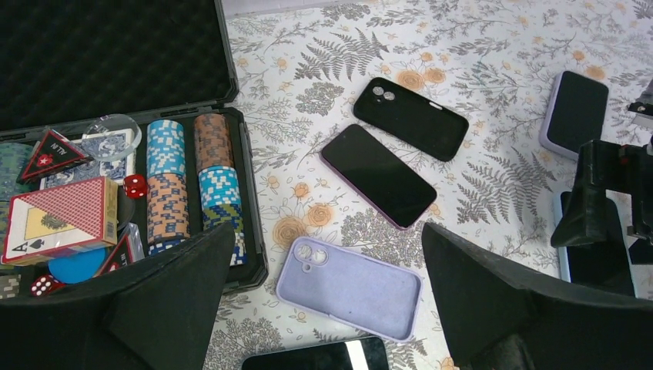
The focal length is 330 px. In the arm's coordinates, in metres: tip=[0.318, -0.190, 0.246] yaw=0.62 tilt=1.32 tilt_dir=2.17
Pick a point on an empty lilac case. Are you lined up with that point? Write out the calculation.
Empty lilac case: at (350, 287)
Where the gripper would land if it went straight down: (312, 298)
Gap right in the picture ~ 0.042 m
Gap up in the picture ~ 0.012 m
Picture right, in the arm's axes = (cos(yaw), sin(yaw)) = (cos(0.62), sin(0.62)) = (0.814, 0.581)
Picture up, in the arm's axes = (-sin(yaw), cos(yaw)) = (-0.581, 0.814)
Move = gap right * picture right + gap up * picture up = 0.042 * (0.814, 0.581) + 0.012 * (-0.581, 0.814) = (0.027, 0.034) m
Target = tip + move = (0.318, -0.190) + (0.027, 0.034) = (0.345, -0.156) m
Distance to move = sqrt(0.027**2 + 0.034**2) = 0.043 m
Lined up (within 0.02 m)? 0.043 >= 0.02, so no
